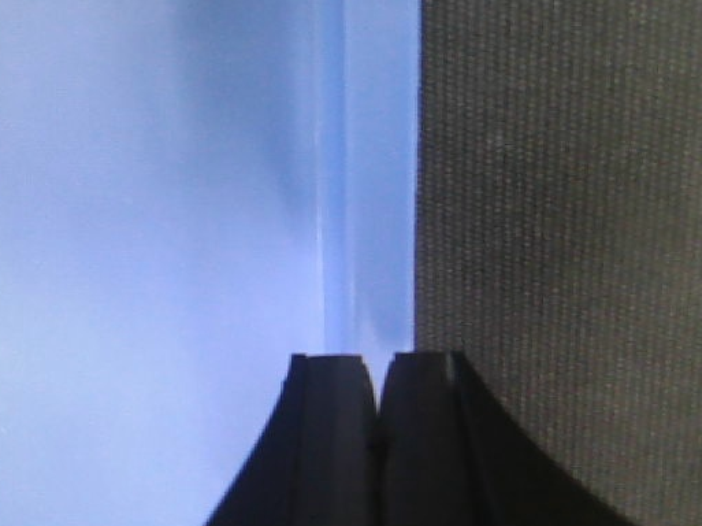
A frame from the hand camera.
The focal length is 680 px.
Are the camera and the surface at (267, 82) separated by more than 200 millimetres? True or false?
false

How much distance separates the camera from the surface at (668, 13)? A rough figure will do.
15 centimetres

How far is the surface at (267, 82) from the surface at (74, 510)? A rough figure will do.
13 centimetres

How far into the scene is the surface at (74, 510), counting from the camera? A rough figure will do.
20 centimetres

